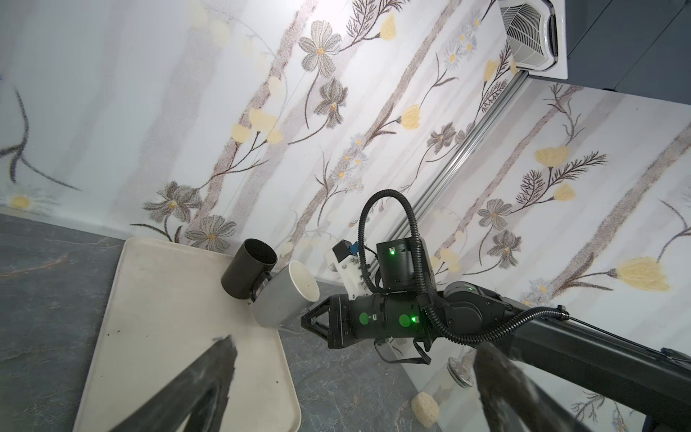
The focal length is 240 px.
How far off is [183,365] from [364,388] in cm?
37.8

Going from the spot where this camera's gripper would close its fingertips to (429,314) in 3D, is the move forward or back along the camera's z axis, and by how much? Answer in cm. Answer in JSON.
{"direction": "forward", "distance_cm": 19.9}

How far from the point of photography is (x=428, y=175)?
2.942 feet

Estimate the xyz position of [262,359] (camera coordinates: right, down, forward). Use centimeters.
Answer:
(-16.7, 24.9, 44.0)

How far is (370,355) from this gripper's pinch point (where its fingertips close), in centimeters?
65.0

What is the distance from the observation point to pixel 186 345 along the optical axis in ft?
1.228

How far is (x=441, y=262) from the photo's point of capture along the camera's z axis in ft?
2.725

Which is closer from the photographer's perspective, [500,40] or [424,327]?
[424,327]

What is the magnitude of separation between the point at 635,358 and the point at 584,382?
5.0cm

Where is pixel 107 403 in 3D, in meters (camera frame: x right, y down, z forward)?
(-0.279, 0.201, 0.273)

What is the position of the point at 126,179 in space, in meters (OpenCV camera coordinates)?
(-0.429, -0.061, 0.454)

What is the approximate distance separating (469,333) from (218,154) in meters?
0.545

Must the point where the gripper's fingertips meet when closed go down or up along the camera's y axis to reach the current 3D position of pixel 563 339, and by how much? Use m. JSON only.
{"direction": "down", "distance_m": 0.074}

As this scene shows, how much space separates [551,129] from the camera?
741mm

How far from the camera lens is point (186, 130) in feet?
1.536

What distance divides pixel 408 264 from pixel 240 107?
44.3 centimetres

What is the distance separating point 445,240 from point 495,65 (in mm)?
564

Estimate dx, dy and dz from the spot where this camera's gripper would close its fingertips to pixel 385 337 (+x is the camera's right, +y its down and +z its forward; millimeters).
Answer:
(44, 105, 232)

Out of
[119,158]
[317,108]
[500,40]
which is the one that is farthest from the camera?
[500,40]

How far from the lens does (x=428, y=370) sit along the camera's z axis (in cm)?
74.9

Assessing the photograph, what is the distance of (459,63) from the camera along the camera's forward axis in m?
0.718

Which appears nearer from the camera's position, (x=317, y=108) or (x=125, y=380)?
(x=125, y=380)

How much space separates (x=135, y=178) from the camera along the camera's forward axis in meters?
0.461

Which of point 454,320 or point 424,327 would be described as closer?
point 454,320

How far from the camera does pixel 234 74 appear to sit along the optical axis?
1.520 feet

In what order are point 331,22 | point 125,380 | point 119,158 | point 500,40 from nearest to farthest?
point 125,380 → point 119,158 → point 331,22 → point 500,40

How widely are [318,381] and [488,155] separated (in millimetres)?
824
